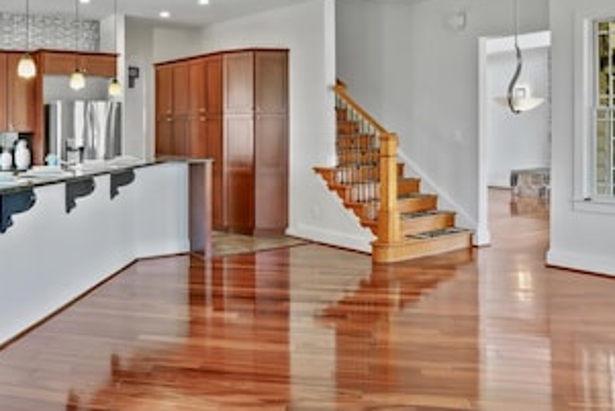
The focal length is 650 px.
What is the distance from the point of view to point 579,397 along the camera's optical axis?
141 inches

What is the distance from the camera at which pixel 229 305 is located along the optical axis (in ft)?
16.0

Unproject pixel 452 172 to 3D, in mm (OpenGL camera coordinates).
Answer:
(1645, 424, -8078)

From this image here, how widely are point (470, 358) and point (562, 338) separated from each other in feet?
2.68

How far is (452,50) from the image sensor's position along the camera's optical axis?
784 centimetres

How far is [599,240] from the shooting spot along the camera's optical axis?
6534 mm

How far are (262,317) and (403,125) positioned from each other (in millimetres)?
4477

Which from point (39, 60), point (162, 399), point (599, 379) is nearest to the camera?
point (162, 399)

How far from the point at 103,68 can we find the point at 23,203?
472cm

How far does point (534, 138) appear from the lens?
14.6 metres

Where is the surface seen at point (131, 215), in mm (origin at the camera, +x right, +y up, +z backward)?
(-1664, -98, -6016)

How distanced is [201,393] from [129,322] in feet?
4.14

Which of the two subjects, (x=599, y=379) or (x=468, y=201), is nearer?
(x=599, y=379)

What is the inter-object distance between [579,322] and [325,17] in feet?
13.7

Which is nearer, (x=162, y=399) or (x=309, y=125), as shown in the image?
(x=162, y=399)

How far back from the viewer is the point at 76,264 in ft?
15.7

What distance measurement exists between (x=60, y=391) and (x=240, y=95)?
5.30 metres

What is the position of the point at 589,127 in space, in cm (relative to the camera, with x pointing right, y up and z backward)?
(253, 76, -648)

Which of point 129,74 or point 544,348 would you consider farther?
point 129,74

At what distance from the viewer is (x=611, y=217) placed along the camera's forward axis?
21.1ft

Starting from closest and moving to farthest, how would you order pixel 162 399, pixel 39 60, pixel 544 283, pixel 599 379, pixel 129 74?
pixel 162 399 → pixel 599 379 → pixel 544 283 → pixel 39 60 → pixel 129 74

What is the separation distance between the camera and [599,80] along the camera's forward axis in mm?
6429

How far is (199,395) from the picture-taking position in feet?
10.8
